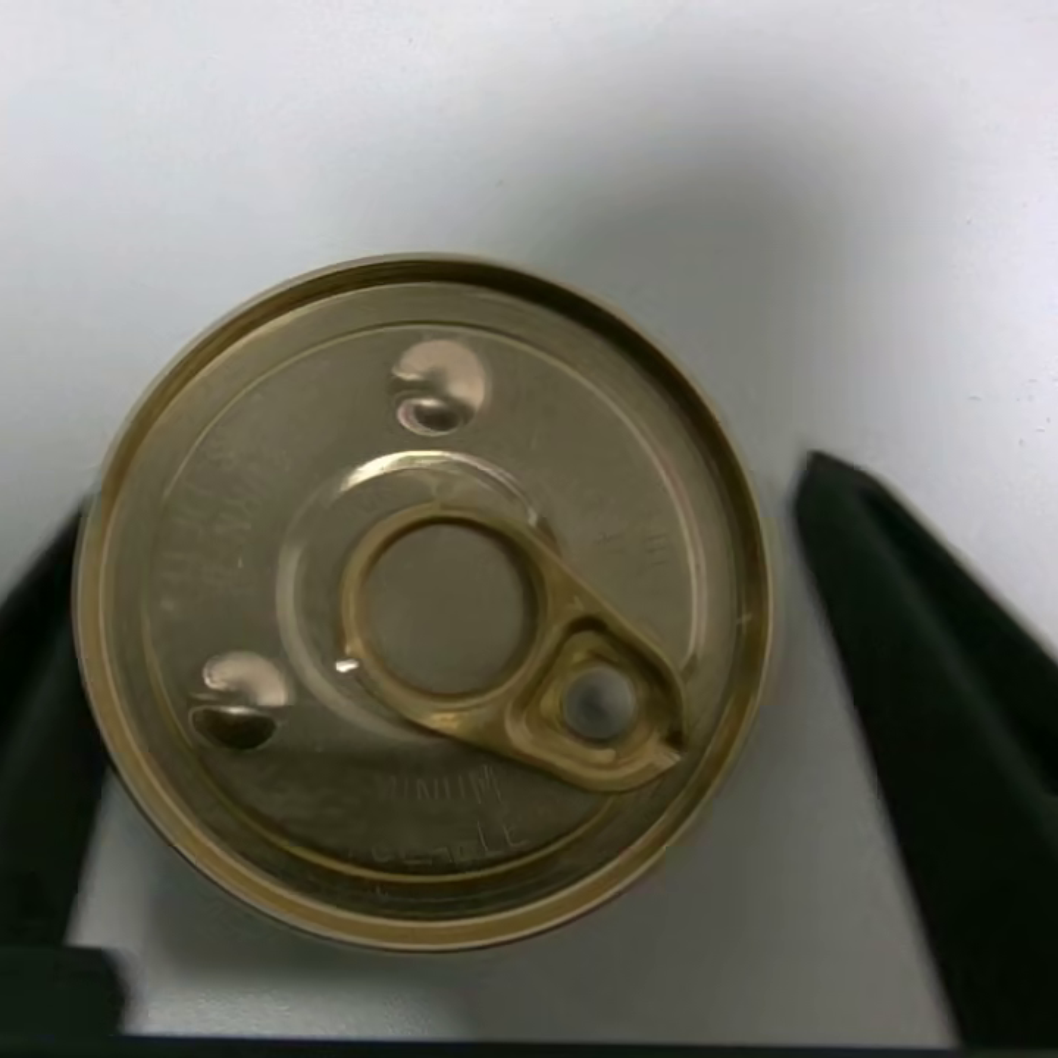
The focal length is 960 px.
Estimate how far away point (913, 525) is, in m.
0.10
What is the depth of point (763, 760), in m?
0.12
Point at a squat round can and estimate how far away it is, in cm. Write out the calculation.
Location: (426, 603)
Edges: (177, 848), (667, 358)
Size in pixels = √((667 - 177)² + (848 - 358)²) = 693 px
Actual size ≈ 6.8 cm
Distance from the camera = focal length · actual size / size in pixels = 960 · 6.8 / 693 = 9.4 cm
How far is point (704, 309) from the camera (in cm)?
13.2
